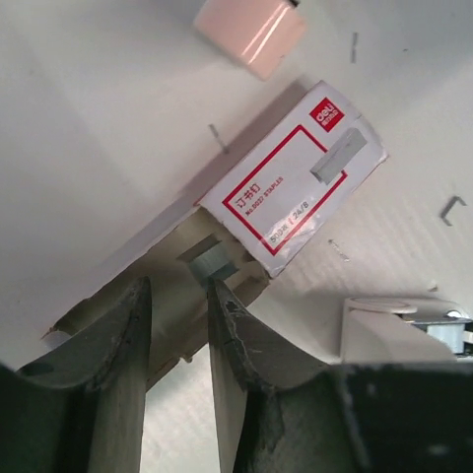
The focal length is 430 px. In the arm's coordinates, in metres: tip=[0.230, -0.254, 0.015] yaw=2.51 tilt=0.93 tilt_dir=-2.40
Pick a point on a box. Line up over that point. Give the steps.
Box: at (275, 197)
Going straight down, the gripper lands at: (174, 287)
Error right in the picture ≈ 0.034 m
Error up in the picture ≈ 0.032 m
Picture right, in the arm's axes = (cos(yaw), sin(yaw)) = (cos(2.51), sin(2.51)) = (-0.807, 0.590)
Picture up, in the arm's axes = (-sin(yaw), cos(yaw)) = (-0.590, -0.807)
Move = error right × picture right + error up × picture up = 0.034 × (-0.807, 0.590) + 0.032 × (-0.590, -0.807) = (-0.046, -0.006) m
Goal = tip + move = (0.230, -0.254) + (-0.046, -0.006) = (0.184, -0.260) m
Length of the move = √((-0.046)² + (-0.006)²) = 0.046 m
Lined up already (within 0.02 m)? 0.046 ≥ 0.02, so no
